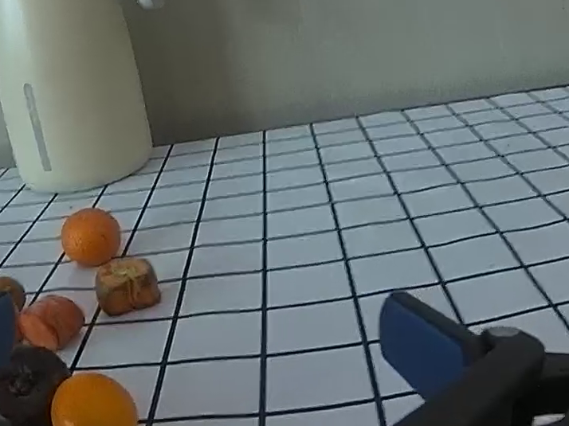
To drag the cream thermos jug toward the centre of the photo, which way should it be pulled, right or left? right
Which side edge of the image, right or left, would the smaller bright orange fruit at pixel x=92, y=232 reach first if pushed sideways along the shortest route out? left
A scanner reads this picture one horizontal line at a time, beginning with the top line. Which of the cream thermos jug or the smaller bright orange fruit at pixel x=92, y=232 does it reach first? the cream thermos jug
